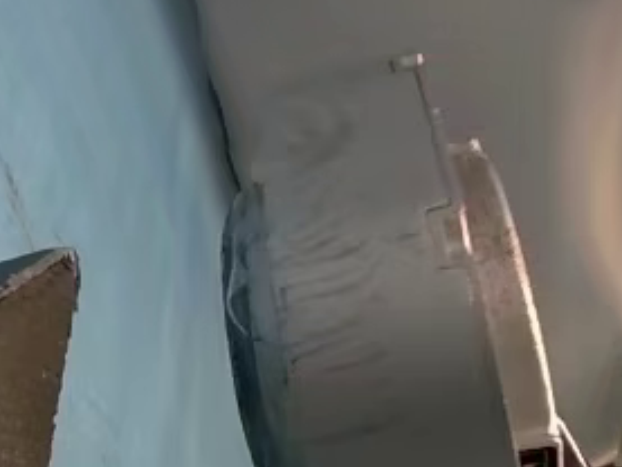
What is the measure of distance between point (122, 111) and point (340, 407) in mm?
383

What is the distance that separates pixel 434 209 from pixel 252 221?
0.79 inches

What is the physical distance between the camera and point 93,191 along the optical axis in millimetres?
388

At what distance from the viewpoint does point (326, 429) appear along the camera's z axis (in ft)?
0.315

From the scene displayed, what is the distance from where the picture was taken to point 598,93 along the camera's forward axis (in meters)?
0.716

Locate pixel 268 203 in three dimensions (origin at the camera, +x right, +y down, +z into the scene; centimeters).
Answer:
(-0.5, -0.3, 9.8)

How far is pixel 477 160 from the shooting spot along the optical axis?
0.356 ft

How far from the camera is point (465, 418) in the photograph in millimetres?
96

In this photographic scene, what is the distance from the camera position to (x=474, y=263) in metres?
0.096

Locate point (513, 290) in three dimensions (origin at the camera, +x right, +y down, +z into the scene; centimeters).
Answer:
(2.3, 0.6, 10.1)

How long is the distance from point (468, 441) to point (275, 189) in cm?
3.5

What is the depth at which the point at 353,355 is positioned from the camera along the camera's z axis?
0.095 m

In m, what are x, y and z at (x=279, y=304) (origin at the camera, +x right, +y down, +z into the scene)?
(-0.003, 0.008, 0.096)

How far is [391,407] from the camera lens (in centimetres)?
9.5

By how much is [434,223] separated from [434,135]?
0.013m

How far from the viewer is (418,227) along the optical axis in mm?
96
